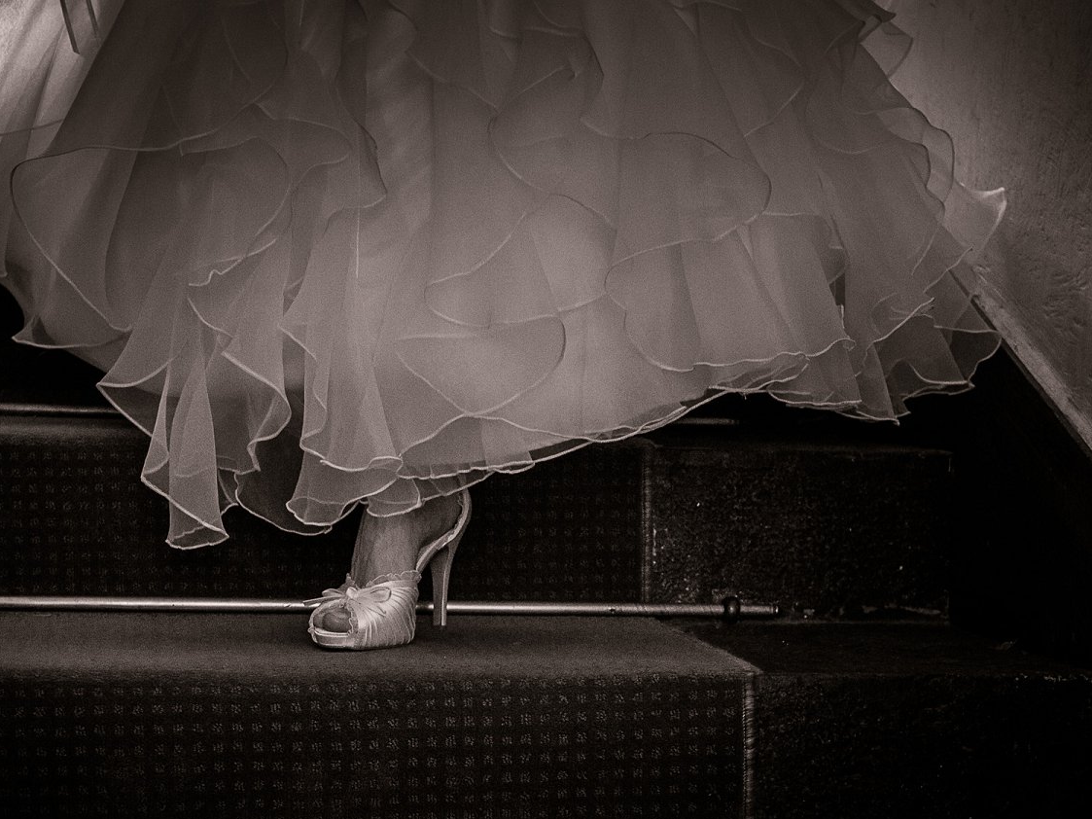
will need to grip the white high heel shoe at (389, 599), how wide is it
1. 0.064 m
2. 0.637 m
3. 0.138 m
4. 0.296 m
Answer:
1
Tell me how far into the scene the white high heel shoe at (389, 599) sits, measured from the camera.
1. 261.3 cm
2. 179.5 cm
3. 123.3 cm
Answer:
2
